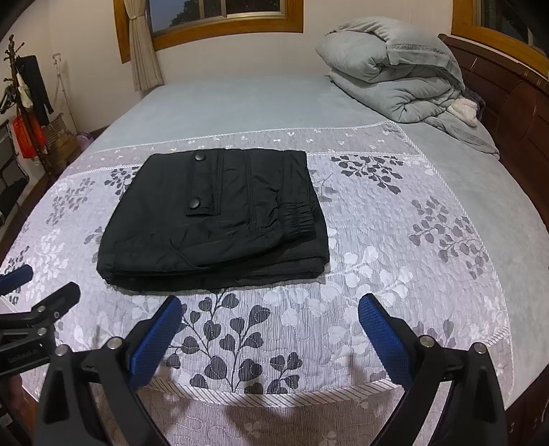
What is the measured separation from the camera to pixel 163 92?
42.68 inches

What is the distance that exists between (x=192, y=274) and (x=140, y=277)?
84 millimetres

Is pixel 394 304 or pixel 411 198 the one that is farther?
pixel 411 198

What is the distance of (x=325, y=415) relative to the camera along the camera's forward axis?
164 mm

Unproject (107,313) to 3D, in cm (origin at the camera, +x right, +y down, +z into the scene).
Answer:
(-24.1, 12.7, 22.8)

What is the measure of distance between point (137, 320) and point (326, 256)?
0.263 metres

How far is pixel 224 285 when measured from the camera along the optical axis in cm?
26.6

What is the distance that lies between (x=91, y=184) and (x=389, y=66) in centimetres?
111.9

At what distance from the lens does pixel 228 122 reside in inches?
26.61

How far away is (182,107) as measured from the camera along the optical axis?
83.2 cm

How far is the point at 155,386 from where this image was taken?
0.583 ft

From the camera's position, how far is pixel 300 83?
3.329 ft

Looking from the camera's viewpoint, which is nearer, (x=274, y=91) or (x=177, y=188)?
(x=177, y=188)

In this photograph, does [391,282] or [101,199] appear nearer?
[391,282]

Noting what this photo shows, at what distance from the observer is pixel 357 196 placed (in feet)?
1.275

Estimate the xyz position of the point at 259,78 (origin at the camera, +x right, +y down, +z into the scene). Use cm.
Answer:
(-8.4, -88.1, 112.4)

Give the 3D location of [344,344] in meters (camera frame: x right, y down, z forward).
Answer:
(0.082, 0.140, 0.216)

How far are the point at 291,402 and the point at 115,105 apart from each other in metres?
2.611

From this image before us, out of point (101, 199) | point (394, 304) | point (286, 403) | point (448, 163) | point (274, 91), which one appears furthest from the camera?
point (274, 91)

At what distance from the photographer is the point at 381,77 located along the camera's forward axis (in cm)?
67.1

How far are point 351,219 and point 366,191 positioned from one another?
0.096m

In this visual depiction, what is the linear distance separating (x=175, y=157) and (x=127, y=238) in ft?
0.511

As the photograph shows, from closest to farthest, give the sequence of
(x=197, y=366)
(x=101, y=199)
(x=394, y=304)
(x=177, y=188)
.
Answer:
1. (x=197, y=366)
2. (x=394, y=304)
3. (x=177, y=188)
4. (x=101, y=199)
